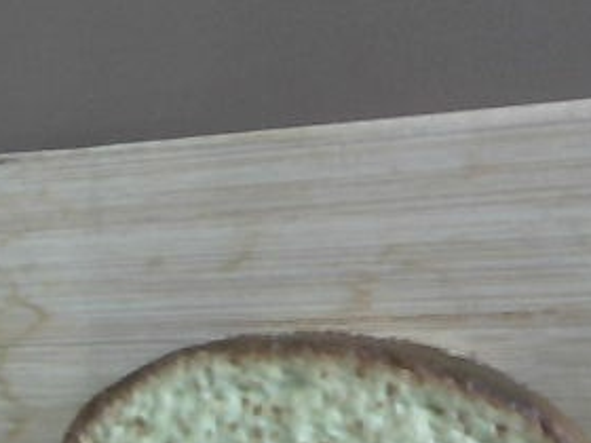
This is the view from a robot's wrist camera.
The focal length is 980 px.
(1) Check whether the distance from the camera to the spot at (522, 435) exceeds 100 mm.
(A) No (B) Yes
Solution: B
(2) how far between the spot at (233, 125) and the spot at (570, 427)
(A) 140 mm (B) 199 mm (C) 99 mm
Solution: C
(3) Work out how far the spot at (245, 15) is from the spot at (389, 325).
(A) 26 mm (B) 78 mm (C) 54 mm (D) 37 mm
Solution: B
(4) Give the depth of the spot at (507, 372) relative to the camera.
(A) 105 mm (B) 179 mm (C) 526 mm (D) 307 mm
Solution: B
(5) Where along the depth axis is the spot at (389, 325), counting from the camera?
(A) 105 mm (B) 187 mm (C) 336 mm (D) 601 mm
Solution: B
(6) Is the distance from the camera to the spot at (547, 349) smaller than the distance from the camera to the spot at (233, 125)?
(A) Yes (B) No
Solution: A
